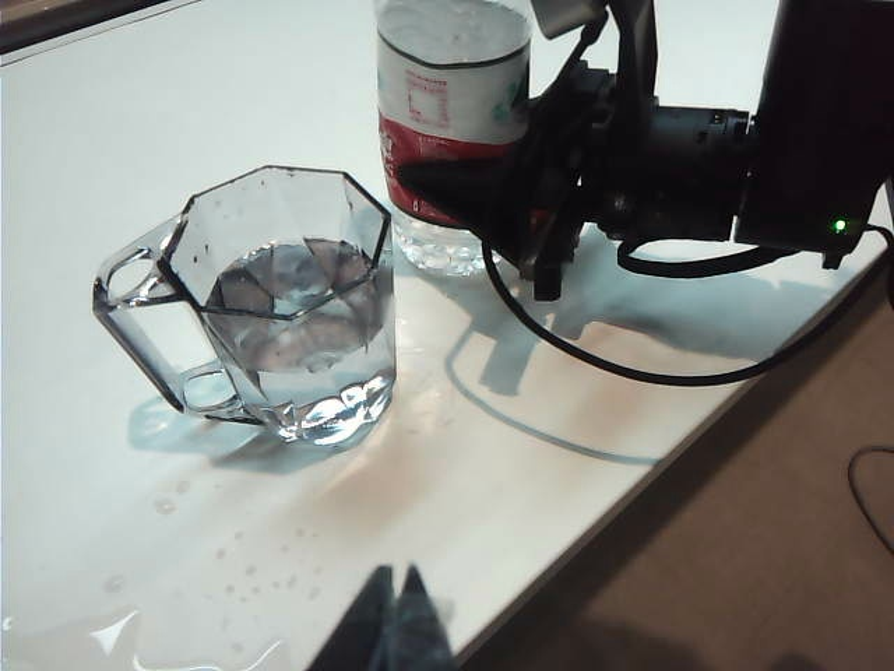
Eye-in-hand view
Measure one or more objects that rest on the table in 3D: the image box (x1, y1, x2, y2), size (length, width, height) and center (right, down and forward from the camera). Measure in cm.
clear glass mug: [94, 166, 395, 445]; [13.1, 7.3, 10.2]; [-8.6, -0.5, 27.2] cm

